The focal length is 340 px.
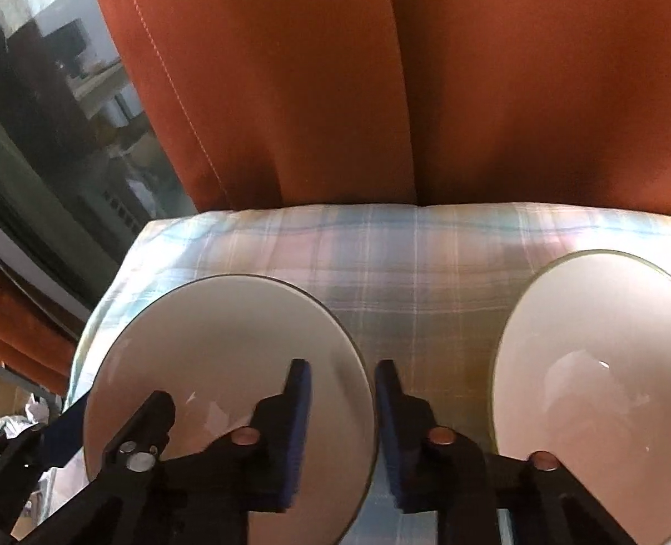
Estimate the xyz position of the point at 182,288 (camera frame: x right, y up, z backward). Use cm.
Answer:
(-6.7, -0.7, -14.0)

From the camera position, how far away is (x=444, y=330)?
0.587ft

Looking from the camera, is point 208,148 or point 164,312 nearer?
point 164,312

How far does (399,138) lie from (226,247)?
0.14 meters

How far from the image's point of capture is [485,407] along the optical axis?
15.1 cm

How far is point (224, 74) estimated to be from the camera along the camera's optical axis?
0.582ft

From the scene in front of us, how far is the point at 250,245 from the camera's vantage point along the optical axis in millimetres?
237

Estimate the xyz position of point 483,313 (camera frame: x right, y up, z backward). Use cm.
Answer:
(8.3, -2.2, -17.9)

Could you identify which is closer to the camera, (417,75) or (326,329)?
(326,329)

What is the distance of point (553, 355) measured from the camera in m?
0.13

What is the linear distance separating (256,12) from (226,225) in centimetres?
15.9

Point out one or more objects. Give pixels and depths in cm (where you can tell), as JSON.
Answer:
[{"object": "checked worktop", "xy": [427, 260], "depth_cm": 20.3}, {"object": "bowl", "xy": [611, 393]}]

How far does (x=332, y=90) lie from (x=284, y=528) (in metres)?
0.20

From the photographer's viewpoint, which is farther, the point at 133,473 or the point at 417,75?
the point at 417,75

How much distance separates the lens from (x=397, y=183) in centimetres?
22.1

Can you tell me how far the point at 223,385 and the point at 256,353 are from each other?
2.5cm

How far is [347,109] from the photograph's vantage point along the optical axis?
0.17 meters

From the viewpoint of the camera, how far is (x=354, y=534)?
12.7cm
